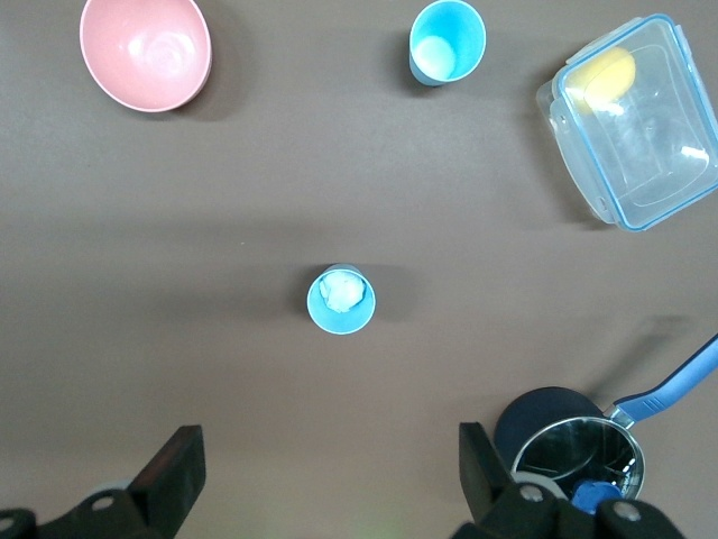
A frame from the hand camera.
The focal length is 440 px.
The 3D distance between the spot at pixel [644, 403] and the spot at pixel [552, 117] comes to 36.9 cm.
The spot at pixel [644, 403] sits 53.5 cm from the camera.
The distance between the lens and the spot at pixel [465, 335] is 58.6 cm.
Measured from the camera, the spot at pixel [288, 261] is 56.0 cm away.
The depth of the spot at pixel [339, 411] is 60.9 cm.
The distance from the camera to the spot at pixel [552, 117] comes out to 50.3 cm.
